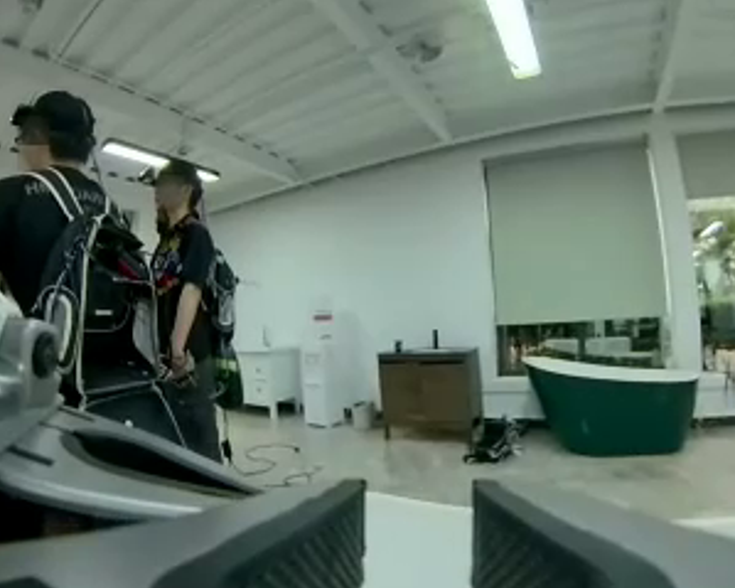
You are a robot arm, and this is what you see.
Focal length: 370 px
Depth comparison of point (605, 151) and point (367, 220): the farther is point (367, 220).
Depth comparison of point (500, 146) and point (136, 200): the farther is point (136, 200).
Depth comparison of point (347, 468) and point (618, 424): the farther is point (347, 468).
